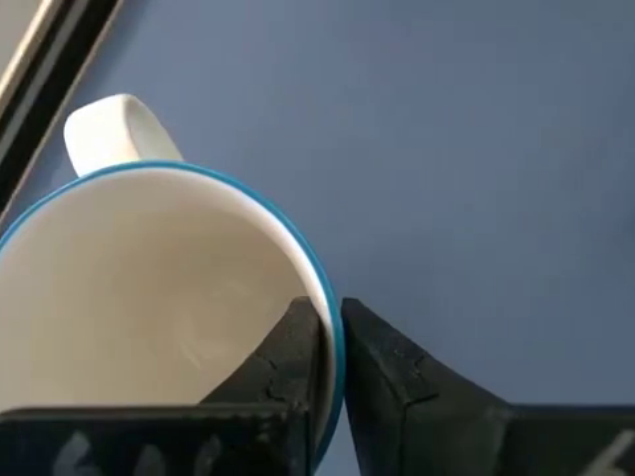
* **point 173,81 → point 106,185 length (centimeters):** 16
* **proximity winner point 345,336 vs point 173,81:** point 345,336
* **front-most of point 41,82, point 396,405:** point 396,405
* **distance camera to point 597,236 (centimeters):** 22
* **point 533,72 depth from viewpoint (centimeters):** 22
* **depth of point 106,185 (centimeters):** 10
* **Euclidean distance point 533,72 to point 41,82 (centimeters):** 26
